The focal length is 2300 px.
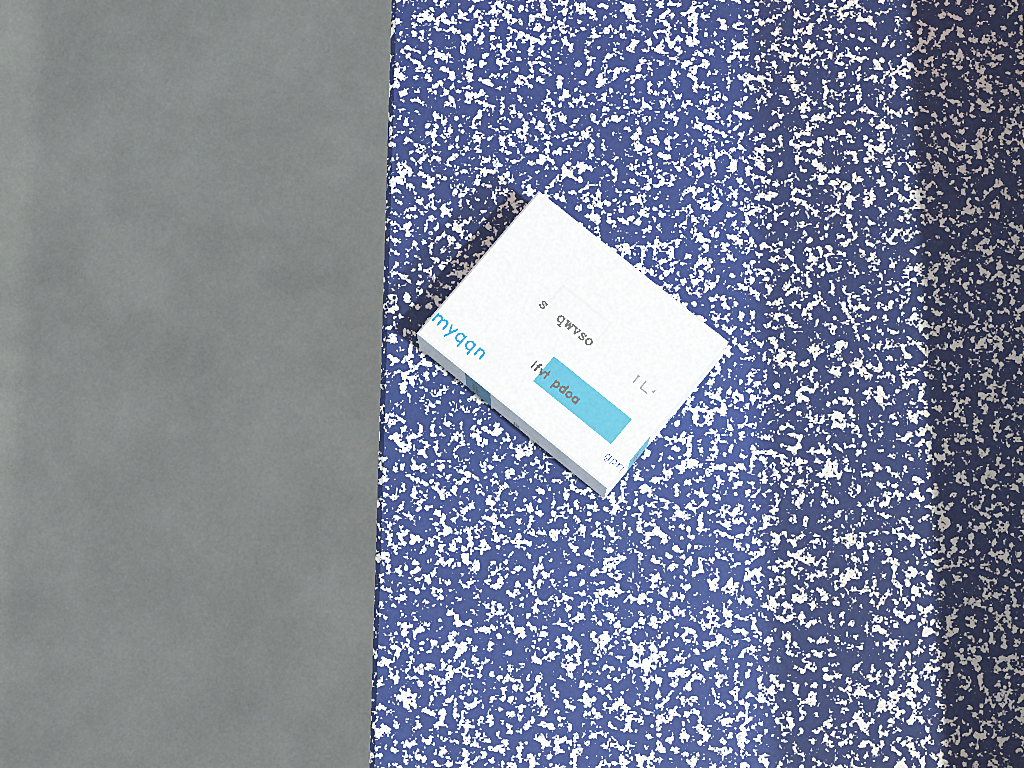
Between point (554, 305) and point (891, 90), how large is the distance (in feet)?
0.520

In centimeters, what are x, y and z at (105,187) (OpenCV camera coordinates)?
(-27.7, -13.4, 156.8)

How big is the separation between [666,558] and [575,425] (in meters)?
0.061

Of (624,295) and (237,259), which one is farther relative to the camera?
(237,259)

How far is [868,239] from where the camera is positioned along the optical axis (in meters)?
0.859

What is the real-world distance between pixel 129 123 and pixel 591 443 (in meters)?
0.837

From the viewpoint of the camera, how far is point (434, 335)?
32.50 inches

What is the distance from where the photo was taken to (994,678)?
2.712 feet

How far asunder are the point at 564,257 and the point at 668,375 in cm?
5.7

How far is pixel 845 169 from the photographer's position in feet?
2.837

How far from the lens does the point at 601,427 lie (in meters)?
0.819

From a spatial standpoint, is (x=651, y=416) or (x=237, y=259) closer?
(x=651, y=416)

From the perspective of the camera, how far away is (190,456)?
1.530m

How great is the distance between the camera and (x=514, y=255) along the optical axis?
831 mm

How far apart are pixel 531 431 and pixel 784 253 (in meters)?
0.119

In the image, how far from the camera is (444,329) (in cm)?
82.6

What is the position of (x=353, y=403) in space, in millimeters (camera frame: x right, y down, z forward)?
(-106, 13, 1537)

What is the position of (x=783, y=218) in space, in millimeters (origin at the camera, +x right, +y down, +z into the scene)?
(101, -62, 861)

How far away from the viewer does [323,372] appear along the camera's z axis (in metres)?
1.542

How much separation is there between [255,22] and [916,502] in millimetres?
870
